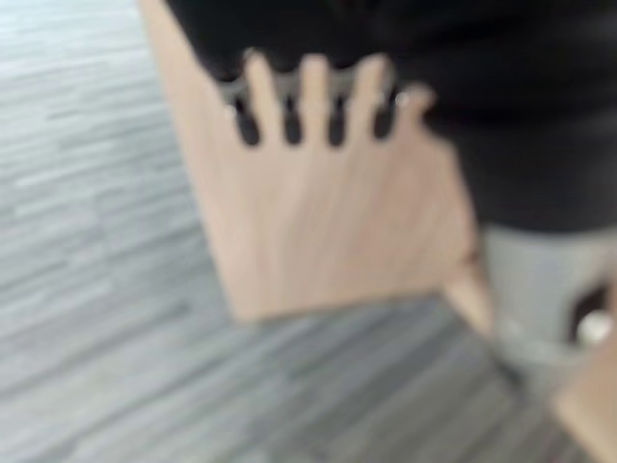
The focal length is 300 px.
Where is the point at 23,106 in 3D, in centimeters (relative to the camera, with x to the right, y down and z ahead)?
(-87.0, -42.3, 88.6)

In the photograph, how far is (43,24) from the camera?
1.318m

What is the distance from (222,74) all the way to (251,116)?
0.028 m

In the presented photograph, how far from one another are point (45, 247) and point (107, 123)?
0.448 metres

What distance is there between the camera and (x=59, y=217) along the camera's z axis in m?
0.617

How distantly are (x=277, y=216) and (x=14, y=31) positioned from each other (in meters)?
1.835

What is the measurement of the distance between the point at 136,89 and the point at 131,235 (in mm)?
649

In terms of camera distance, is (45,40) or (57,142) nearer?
(57,142)

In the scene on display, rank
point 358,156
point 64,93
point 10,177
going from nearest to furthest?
point 358,156 → point 10,177 → point 64,93

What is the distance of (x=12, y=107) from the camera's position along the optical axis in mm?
878

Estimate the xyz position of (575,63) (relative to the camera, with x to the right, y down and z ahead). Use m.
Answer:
(0.042, -0.030, 0.048)

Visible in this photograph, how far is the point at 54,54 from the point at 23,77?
196 millimetres

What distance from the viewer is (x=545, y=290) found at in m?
0.082

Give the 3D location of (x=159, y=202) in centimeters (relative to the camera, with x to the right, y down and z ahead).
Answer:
(-34.2, -10.2, 66.0)

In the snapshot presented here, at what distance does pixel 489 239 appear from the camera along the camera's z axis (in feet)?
0.269

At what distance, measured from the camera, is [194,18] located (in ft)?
0.240

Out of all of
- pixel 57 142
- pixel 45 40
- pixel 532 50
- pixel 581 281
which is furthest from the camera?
pixel 45 40

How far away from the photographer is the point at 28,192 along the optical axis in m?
0.660

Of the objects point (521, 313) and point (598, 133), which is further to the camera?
point (521, 313)

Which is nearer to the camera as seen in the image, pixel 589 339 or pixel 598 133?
pixel 598 133

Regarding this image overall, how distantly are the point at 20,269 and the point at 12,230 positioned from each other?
11.8 centimetres

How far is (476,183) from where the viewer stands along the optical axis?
7.3 centimetres

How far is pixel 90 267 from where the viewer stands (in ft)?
1.786
